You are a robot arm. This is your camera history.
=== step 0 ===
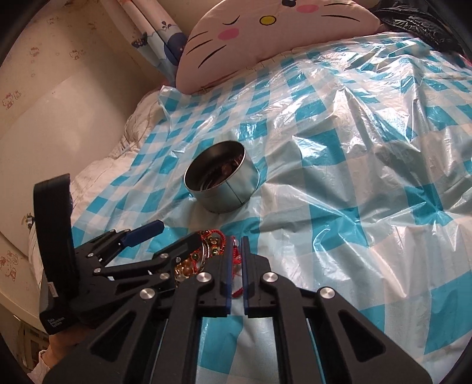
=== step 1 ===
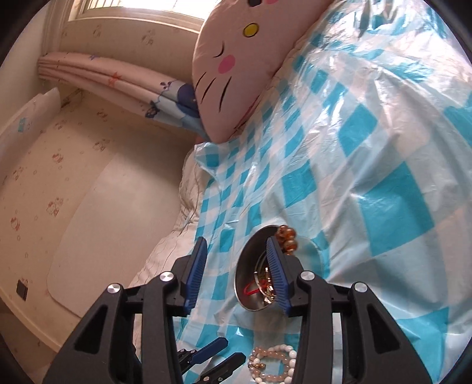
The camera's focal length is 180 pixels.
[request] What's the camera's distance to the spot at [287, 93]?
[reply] 0.481 metres.
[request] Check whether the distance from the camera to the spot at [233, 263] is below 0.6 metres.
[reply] Yes.
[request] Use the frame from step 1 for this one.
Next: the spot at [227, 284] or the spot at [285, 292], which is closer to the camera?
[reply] The spot at [285, 292].
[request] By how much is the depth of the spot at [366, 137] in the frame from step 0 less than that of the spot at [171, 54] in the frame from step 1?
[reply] 0.609 metres.
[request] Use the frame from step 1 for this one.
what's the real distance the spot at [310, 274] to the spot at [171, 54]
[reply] 1.206 metres.
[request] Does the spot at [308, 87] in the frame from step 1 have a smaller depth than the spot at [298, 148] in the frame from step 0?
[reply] No.
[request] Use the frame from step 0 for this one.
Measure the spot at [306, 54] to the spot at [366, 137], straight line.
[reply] 0.581 metres.
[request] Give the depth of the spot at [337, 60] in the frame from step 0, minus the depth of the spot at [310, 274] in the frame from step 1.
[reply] 0.303 metres.
